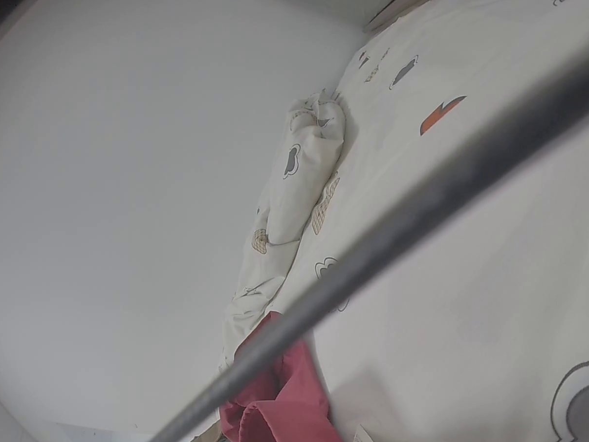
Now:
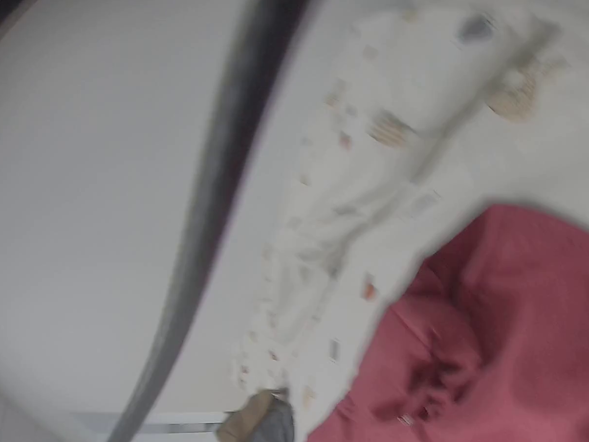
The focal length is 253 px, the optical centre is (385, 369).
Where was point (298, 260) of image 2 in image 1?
[234, 321]
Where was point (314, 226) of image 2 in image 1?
[239, 299]
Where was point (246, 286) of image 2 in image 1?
[217, 327]
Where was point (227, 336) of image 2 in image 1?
[201, 370]
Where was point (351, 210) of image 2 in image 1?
[256, 292]
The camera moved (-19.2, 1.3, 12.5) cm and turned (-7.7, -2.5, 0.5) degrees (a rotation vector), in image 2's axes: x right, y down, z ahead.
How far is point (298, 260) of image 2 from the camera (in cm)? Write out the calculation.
Match in image 1: (234, 321)
Lens distortion: too large to triangulate
Depth by eye ≈ 44.3 cm
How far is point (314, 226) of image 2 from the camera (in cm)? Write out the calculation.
Match in image 1: (239, 299)
Lens distortion: too large to triangulate
Depth by eye ≈ 38.0 cm
